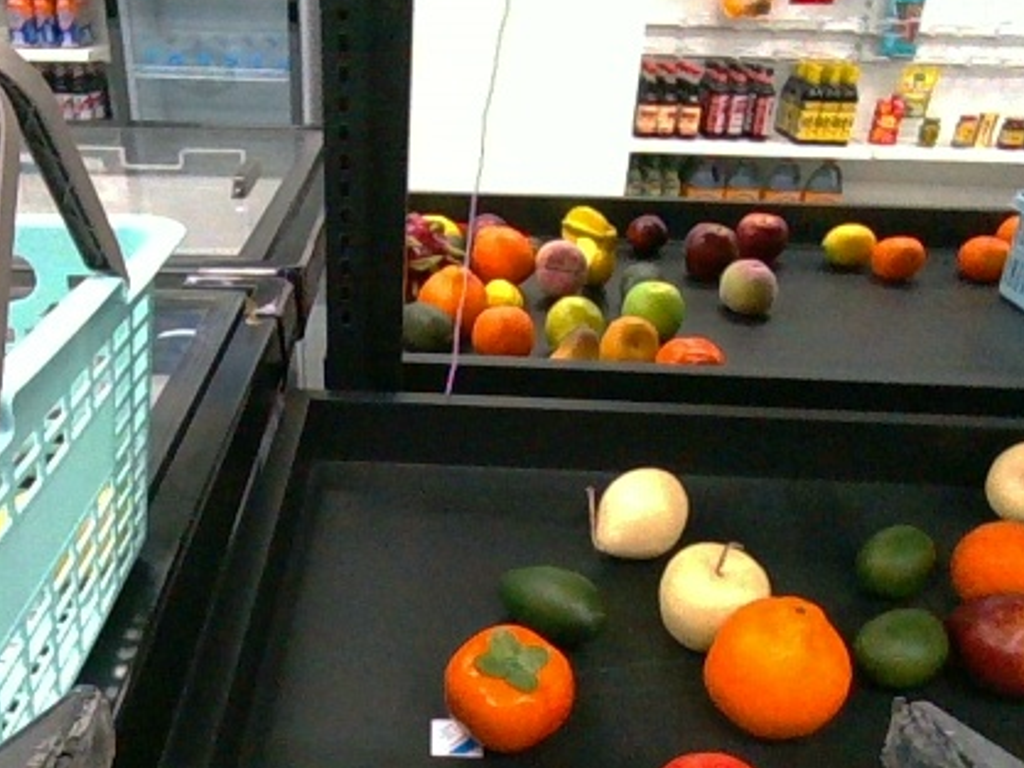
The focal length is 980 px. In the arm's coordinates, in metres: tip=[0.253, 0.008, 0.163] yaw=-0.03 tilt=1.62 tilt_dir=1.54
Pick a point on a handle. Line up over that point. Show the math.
Handle: at (6, 99)
Going straight down, the gripper lands: below the image
Gap right in the image ≈ -0.133 m
Gap up in the image ≈ 0.247 m
Image right, in the arm's axes = (cos(yaw), sin(yaw)) = (cos(-0.03), sin(-0.03)) = (1.000, -0.030)
Image up, in the arm's axes = (-sin(yaw), cos(yaw)) = (0.030, 1.000)
Move = gap right · image right + gap up · image up = -0.133 · (1.000, -0.030) + 0.247 · (0.030, 1.000) = (-0.126, 0.251) m
New position = tip + move = (0.253, 0.008) + (-0.126, 0.251) = (0.127, 0.259) m
Distance to move = √((-0.126)² + 0.251²) = 0.281 m
Lined up to begin with (within 0.02 m)? 0.281 ≥ 0.02, so no
